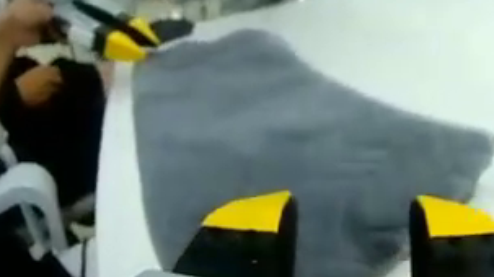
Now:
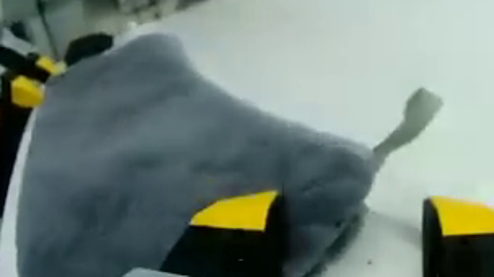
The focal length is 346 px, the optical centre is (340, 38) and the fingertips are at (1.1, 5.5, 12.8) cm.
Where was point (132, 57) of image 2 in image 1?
[240, 48]
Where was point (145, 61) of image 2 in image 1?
[258, 52]
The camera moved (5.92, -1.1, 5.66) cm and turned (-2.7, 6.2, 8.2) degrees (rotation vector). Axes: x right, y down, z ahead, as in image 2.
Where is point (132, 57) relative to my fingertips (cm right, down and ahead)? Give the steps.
Same point in image 1: (240, 48)
Lens distortion: too large to triangulate
Depth by eye ≈ 28.6 cm
Right of the camera ≈ -19.7 cm
Down from the camera ≈ 1.8 cm
Offset = (right, down, depth) - fingertips = (-19.7, 1.8, 28.6) - (1.1, 5.5, 12.8) = (-20.8, -3.7, 15.8) cm
If I closed now, would that point be between the fingertips? no
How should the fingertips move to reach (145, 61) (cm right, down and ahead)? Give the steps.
Same point in image 1: (258, 52)
Lens distortion: too large to triangulate
Depth by eye ≈ 27.6 cm
Right of the camera ≈ -17.5 cm
Down from the camera ≈ 2.0 cm
Offset = (right, down, depth) - fingertips = (-17.5, 2.0, 27.6) - (1.1, 5.5, 12.8) = (-18.6, -3.5, 14.8) cm
If I closed now, would that point be between the fingertips? no
